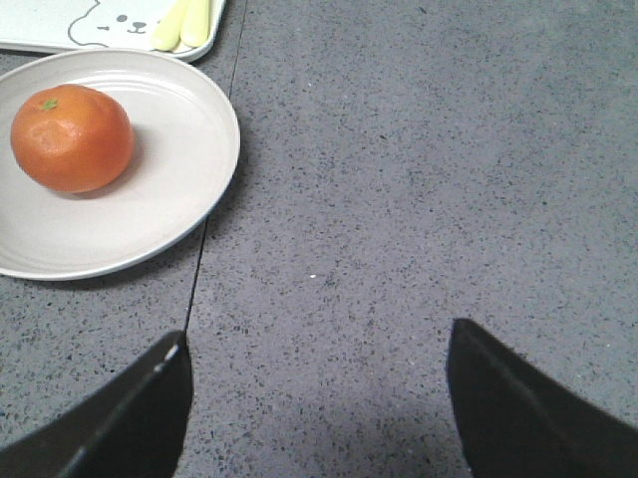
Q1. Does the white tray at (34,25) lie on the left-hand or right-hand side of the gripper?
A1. left

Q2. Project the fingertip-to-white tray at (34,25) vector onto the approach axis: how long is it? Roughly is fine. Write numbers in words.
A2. thirty-six centimetres

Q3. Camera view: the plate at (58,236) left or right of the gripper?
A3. left

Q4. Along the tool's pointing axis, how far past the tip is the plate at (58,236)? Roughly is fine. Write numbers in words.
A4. nineteen centimetres

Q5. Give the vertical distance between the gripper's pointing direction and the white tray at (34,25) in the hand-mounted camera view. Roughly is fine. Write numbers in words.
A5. eight centimetres up

